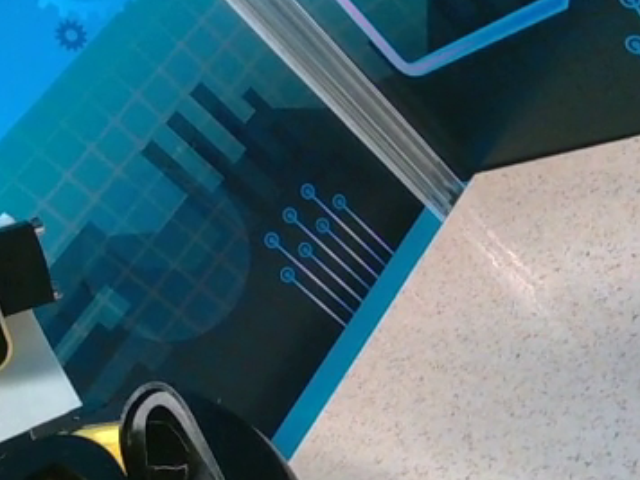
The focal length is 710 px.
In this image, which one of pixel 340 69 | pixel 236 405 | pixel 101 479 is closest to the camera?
pixel 101 479

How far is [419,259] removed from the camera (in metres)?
0.79

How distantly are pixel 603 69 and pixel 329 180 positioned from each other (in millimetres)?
323

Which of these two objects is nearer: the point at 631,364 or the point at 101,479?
the point at 101,479

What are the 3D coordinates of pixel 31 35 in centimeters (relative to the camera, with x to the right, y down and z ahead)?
(-28.3, -20.0, 69.1)

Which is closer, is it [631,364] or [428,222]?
[631,364]

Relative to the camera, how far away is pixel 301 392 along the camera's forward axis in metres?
0.80

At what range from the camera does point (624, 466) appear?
420mm

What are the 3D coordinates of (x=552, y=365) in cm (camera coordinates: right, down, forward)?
(17.3, 9.4, 52.5)

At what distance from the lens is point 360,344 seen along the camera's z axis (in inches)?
30.61

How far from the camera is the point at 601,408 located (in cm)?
46.5

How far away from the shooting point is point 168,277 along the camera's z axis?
2.413 ft

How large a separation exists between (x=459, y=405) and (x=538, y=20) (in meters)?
0.34

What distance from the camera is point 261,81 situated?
80.6cm

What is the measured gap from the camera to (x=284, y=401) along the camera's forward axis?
789 millimetres

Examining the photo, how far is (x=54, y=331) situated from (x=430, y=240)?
431mm

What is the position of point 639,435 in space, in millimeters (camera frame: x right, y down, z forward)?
(195, 120, 428)

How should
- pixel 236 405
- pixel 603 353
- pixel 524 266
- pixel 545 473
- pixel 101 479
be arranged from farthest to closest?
pixel 236 405 → pixel 524 266 → pixel 603 353 → pixel 545 473 → pixel 101 479

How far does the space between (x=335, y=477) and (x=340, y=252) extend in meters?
0.29

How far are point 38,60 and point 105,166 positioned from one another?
119 mm

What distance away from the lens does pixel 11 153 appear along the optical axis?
26.46 inches

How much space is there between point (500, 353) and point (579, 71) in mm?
265
